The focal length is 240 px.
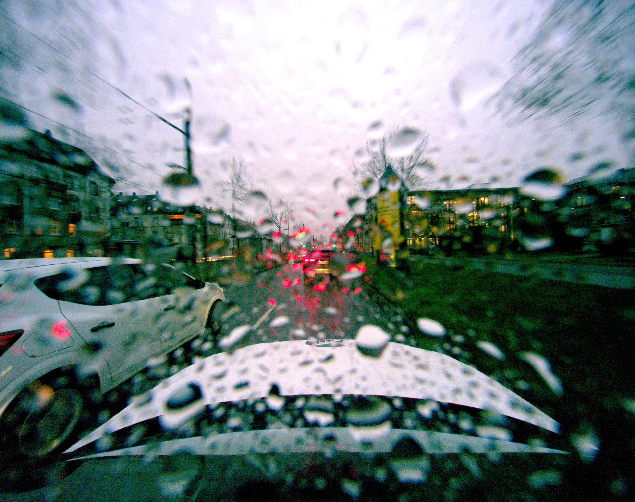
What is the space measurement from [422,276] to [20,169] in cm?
1240

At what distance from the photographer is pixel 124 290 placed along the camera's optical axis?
2544 mm

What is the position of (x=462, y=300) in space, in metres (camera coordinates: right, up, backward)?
(3.38, -1.20, -5.70)

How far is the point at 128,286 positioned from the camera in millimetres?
2518

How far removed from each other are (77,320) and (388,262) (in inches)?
400

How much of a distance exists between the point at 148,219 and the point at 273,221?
143ft

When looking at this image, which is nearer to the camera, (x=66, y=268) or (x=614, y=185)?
(x=66, y=268)

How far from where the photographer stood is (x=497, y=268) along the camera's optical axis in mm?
11645

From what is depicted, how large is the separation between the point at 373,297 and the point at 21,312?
22.4 feet

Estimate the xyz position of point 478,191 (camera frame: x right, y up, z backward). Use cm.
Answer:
(3682, 1352, -5604)

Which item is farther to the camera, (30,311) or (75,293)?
(75,293)

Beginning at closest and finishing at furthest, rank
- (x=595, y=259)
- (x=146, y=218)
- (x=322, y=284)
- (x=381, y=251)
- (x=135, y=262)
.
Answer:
(x=135, y=262) < (x=322, y=284) < (x=381, y=251) < (x=595, y=259) < (x=146, y=218)

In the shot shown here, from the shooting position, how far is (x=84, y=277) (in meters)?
2.20

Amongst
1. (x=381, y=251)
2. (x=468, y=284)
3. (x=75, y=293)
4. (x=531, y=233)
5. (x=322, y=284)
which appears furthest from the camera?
(x=531, y=233)

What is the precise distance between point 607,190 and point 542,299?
20441mm

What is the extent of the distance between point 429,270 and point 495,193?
194 feet

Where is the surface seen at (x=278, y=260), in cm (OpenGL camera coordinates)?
(-486, -118, -2667)

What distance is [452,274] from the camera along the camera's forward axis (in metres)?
10.3

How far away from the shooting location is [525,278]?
25.5 ft

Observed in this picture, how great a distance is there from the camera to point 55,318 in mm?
1859

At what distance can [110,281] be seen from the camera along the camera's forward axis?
2.35 metres

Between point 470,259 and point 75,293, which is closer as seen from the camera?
point 75,293

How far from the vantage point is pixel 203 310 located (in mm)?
3828
